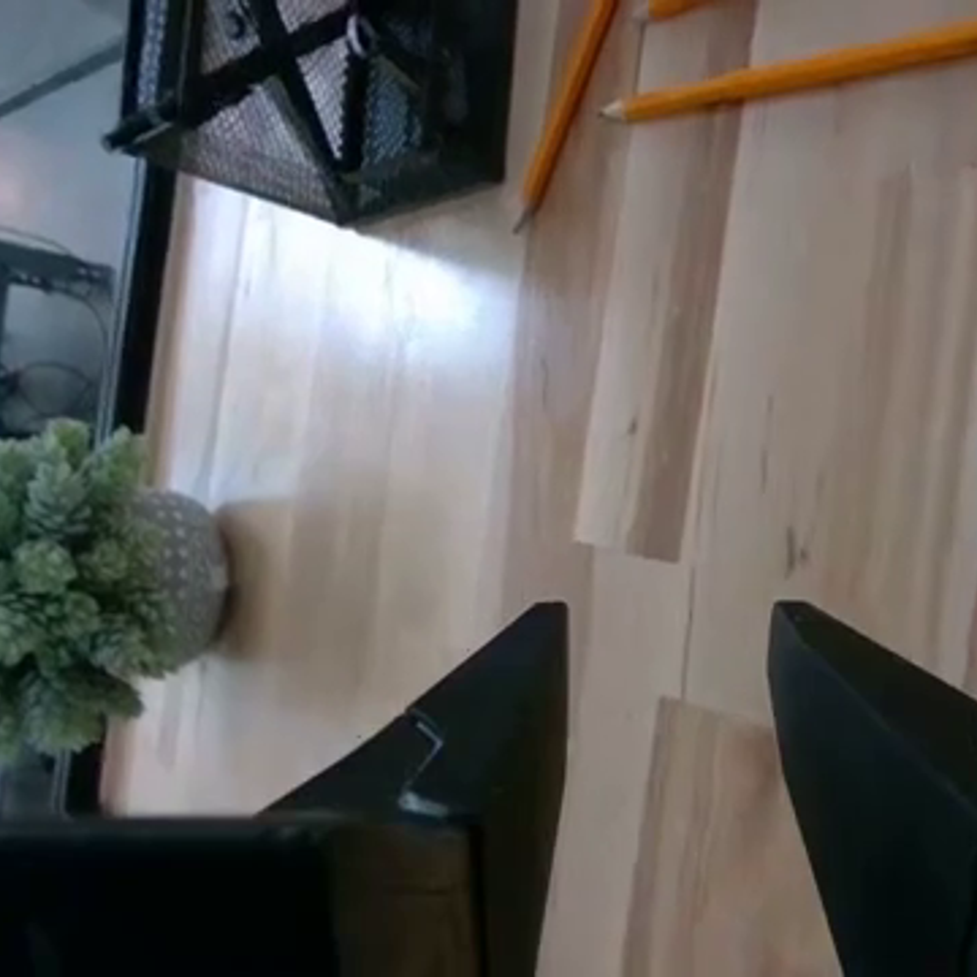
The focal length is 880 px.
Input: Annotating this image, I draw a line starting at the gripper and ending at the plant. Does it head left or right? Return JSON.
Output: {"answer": "left"}
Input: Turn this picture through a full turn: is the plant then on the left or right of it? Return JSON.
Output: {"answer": "left"}
